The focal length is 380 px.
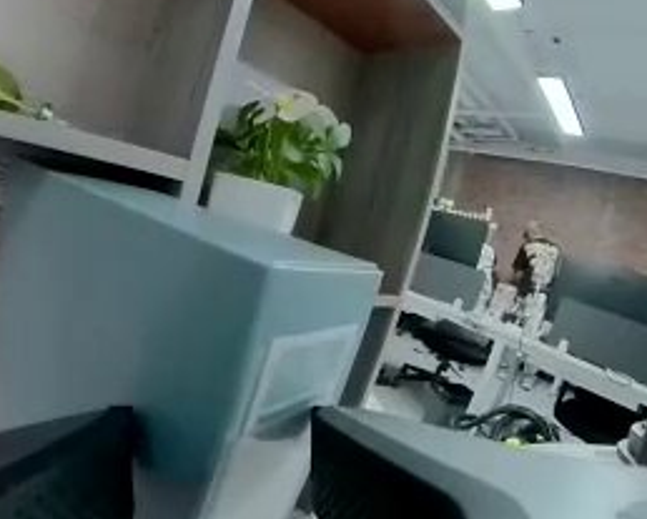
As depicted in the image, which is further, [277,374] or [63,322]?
[63,322]

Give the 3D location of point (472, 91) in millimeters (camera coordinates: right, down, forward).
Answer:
(1653, -1737, 3875)

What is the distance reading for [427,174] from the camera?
1.237ft

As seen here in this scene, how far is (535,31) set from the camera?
256.9 centimetres

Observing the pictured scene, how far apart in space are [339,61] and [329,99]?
0.158 feet

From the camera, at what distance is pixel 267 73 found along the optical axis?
0.35m

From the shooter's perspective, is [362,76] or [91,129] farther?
[362,76]

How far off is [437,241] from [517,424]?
1118 millimetres

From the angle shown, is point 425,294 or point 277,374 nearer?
point 277,374

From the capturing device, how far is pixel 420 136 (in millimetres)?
385

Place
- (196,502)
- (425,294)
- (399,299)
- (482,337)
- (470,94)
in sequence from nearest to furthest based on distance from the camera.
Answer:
(196,502) → (399,299) → (425,294) → (482,337) → (470,94)

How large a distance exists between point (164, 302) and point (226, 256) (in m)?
0.03

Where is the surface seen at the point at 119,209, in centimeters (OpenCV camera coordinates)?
(-5.9, -1.4, 9.8)

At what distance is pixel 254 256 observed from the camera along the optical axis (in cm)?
7.9

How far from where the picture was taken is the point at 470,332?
268.8 centimetres

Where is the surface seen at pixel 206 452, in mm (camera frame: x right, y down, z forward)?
(-26, 47, 82)

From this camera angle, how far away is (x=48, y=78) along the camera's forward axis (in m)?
0.21

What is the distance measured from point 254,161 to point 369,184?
0.588ft

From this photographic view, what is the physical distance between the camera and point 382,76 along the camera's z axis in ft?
1.38

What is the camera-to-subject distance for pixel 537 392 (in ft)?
11.85

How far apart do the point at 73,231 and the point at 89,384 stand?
0.173 feet

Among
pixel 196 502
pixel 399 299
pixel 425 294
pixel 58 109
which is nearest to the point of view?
pixel 196 502

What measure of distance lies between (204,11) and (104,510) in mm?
254
